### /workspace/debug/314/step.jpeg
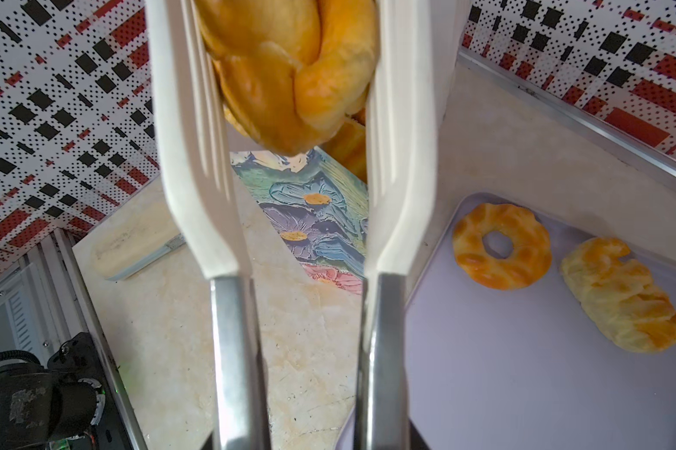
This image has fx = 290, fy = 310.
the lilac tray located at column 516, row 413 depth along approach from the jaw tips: 133 mm
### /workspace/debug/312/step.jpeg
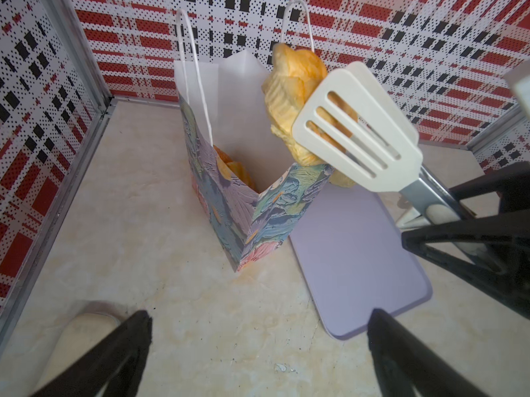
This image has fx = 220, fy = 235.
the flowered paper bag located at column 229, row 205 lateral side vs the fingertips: left
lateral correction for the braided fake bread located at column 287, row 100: right
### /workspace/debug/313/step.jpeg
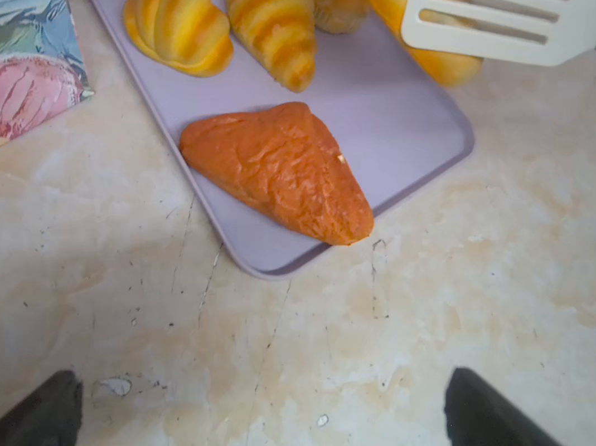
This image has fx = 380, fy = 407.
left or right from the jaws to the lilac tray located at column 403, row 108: right
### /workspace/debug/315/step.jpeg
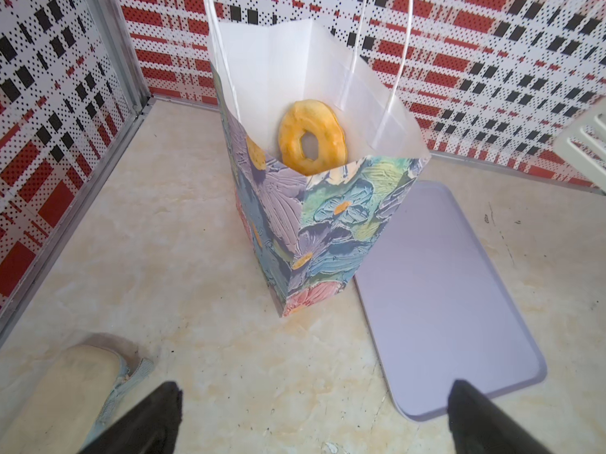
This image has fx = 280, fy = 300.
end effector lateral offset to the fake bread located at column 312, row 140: right: 3 mm
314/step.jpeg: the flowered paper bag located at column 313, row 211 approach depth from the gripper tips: 144 mm
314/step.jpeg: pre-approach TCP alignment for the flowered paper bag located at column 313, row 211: right: 7 mm and up: 6 mm
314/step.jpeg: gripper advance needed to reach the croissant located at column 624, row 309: 161 mm
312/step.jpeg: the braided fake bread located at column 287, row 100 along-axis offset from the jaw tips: 103 mm
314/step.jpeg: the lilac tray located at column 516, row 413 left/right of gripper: right
